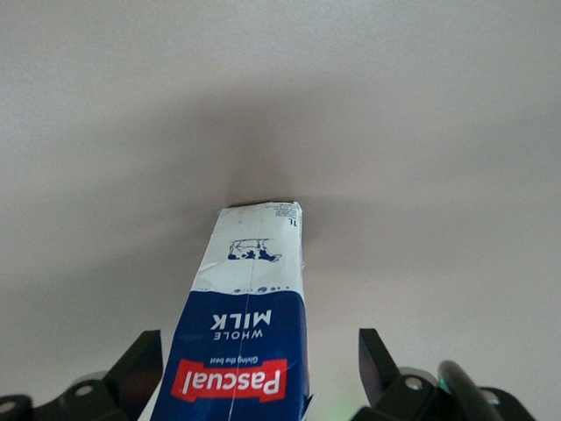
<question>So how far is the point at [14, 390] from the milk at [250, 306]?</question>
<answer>0.428 meters</answer>
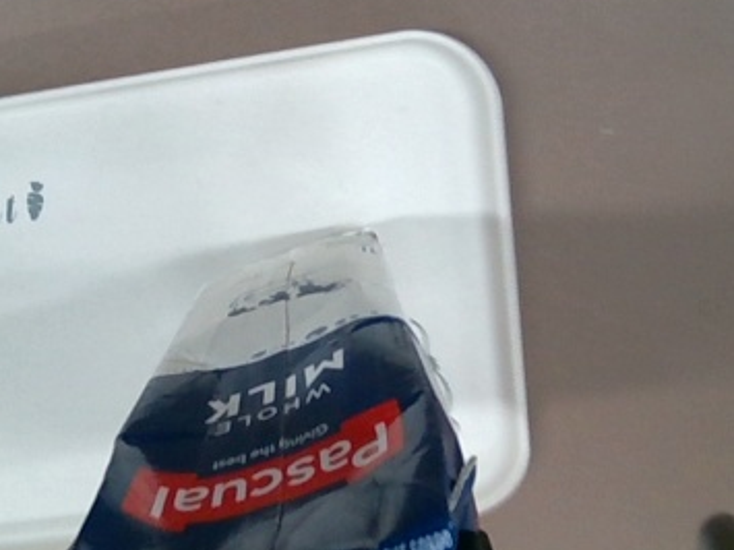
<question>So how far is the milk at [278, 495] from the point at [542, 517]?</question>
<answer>0.284 meters</answer>
